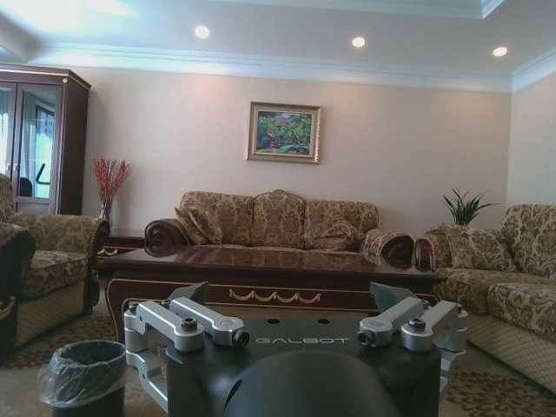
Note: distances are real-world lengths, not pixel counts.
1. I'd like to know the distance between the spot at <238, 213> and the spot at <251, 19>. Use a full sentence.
In the real scene, the spot at <238, 213> and the spot at <251, 19> are separated by 6.0ft, point to point.
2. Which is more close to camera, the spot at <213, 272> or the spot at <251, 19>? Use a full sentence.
Between the spot at <213, 272> and the spot at <251, 19>, the one that comes first in depth is the spot at <213, 272>.
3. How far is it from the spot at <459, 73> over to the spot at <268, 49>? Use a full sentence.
As the crow flies, the spot at <459, 73> to the spot at <268, 49> is 7.2ft.
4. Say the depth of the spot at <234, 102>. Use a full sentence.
The scene depth at the spot at <234, 102> is 12.5ft.
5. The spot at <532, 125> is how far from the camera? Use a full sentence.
The spot at <532, 125> is at a depth of 11.7ft.
